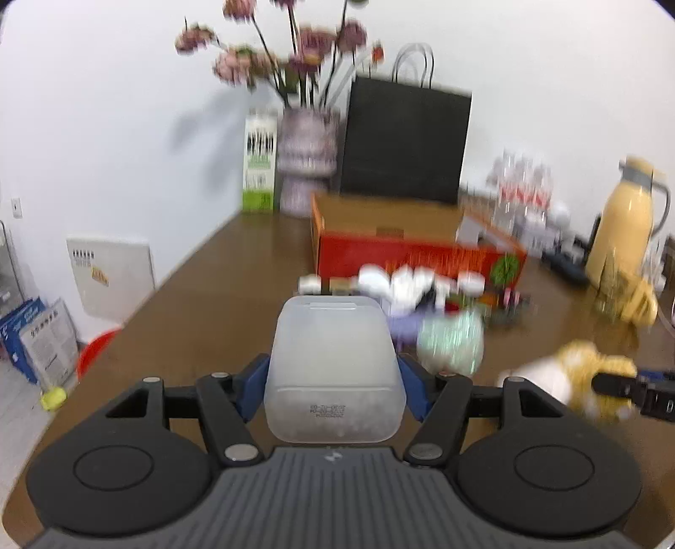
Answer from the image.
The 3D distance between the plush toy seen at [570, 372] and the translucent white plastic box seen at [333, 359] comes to 22cm.
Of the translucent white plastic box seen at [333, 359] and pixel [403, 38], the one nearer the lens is the translucent white plastic box seen at [333, 359].
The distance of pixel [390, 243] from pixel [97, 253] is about 102cm.
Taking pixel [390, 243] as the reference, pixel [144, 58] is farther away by 22cm.
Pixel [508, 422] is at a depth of 6cm.
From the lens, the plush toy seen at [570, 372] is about 21cm away.
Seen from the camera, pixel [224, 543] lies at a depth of 3cm.
